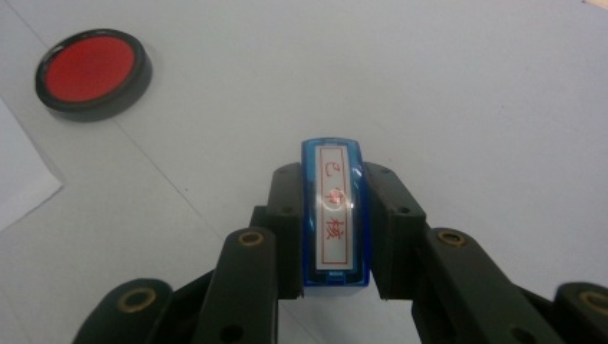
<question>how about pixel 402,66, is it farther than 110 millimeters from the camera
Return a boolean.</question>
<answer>True</answer>
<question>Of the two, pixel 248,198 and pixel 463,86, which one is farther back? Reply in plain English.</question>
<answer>Pixel 463,86 is the more distant one.</answer>
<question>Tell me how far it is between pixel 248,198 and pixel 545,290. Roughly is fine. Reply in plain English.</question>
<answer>151 millimeters or so.</answer>
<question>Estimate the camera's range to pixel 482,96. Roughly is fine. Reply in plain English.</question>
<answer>195 millimeters, roughly.</answer>
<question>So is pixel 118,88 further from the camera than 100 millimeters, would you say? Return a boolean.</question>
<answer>True</answer>
